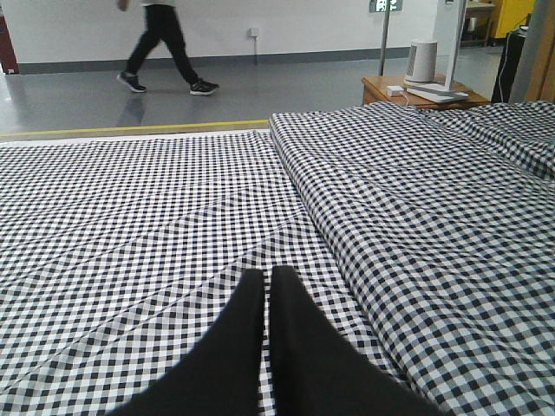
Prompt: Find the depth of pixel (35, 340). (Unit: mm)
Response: Approximately 681 mm.

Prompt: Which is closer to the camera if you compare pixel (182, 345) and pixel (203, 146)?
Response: Pixel (182, 345).

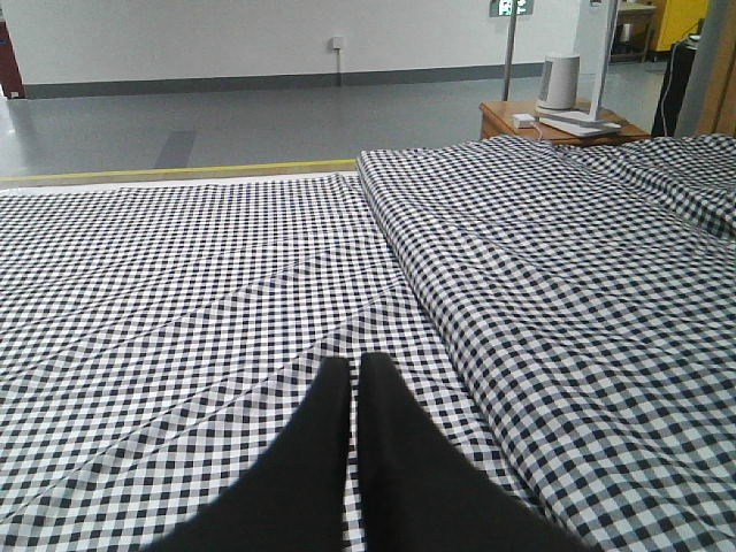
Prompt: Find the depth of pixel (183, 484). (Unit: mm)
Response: Approximately 638 mm.

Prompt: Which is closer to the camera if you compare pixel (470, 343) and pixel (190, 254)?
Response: Pixel (470, 343).

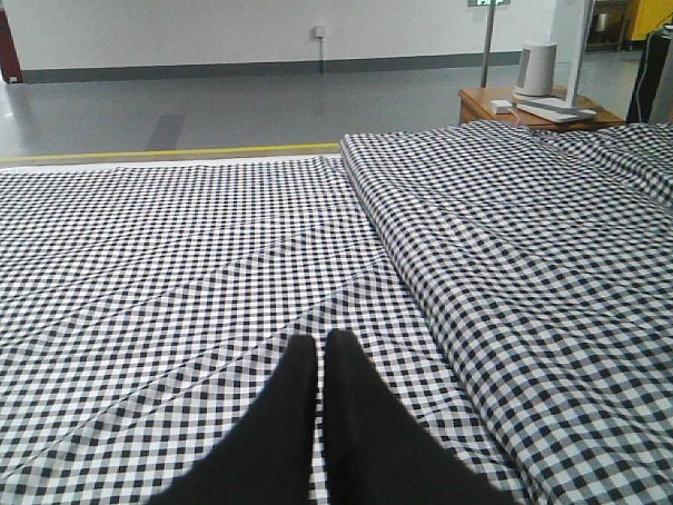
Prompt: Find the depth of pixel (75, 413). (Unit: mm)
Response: Approximately 698 mm.

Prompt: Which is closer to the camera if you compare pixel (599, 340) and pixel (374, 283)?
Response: Pixel (599, 340).

